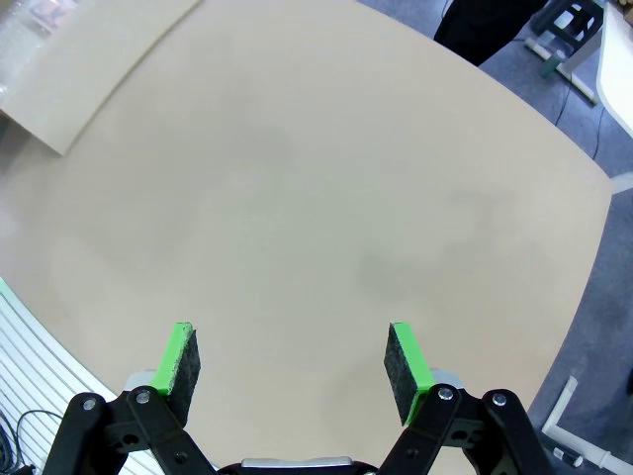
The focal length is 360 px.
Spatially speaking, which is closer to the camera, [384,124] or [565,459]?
[384,124]

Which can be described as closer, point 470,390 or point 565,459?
point 470,390

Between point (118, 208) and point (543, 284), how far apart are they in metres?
0.526

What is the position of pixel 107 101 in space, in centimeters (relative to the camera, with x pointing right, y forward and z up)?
(-27.9, 39.3, 19.0)

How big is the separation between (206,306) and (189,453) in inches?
12.24

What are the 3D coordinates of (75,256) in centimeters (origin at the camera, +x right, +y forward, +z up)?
(-29.7, 37.2, -1.5)

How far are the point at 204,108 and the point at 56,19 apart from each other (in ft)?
0.993

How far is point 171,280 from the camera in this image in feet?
1.221

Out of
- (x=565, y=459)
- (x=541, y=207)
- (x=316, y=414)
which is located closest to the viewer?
(x=316, y=414)

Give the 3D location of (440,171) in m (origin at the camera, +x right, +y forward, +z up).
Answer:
(0.144, 0.394, 0.084)

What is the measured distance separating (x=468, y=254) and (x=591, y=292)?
4.570 ft

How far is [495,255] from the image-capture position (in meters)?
0.384

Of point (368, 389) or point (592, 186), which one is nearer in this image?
point (368, 389)

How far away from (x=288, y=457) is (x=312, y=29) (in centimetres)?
52.4

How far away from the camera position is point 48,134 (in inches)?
14.61

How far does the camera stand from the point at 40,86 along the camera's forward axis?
348mm

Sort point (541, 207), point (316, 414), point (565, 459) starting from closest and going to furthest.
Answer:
point (316, 414), point (541, 207), point (565, 459)

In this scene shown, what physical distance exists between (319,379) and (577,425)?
159.8 centimetres

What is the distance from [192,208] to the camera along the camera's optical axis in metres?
0.381

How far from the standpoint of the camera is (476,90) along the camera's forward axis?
0.409 metres

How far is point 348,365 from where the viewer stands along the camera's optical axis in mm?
367

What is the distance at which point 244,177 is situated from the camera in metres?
0.386

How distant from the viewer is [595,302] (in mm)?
1253
